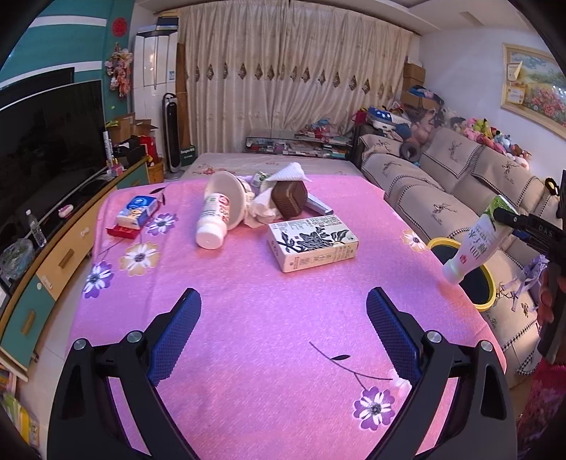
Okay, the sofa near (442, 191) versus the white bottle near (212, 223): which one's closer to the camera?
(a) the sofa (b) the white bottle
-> b
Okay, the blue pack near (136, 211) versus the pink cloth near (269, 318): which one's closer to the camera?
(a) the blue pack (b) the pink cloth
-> b
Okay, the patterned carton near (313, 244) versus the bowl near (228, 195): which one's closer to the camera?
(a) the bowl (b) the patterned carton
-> b
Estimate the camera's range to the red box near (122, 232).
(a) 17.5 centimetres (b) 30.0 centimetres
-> b
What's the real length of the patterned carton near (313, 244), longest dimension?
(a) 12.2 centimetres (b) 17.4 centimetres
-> a
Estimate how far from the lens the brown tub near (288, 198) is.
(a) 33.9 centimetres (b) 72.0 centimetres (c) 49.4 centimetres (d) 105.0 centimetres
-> a
